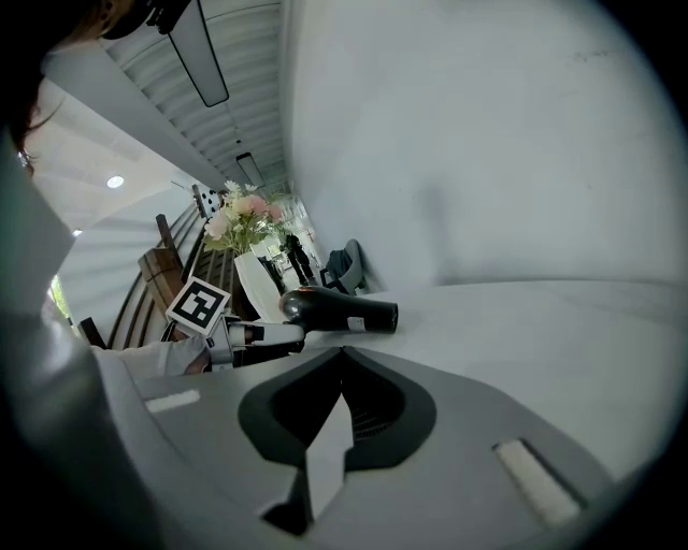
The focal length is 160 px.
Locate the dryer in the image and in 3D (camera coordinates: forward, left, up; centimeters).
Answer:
[344,310], at (24.9, 0.1, -6.2)

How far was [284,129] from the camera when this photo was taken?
5.379 feet

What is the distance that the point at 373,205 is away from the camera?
2.406 ft

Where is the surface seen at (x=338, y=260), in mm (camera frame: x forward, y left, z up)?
(1323, 57, 92)

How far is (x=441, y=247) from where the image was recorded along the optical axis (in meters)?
0.47

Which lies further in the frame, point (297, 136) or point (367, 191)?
point (297, 136)

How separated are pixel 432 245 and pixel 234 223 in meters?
0.56

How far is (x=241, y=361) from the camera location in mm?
188

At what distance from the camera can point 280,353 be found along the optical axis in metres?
0.22

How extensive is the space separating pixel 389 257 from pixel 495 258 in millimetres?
524

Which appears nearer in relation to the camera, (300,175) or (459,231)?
(459,231)

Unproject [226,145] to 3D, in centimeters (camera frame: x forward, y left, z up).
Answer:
(155.4, 159.3, 169.5)

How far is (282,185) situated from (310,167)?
8.937 ft

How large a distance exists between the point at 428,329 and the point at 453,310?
2.29 inches

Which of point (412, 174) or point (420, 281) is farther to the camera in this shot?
point (420, 281)

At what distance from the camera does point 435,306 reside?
26.8 centimetres

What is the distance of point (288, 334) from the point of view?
0.22m

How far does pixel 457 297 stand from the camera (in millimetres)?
264
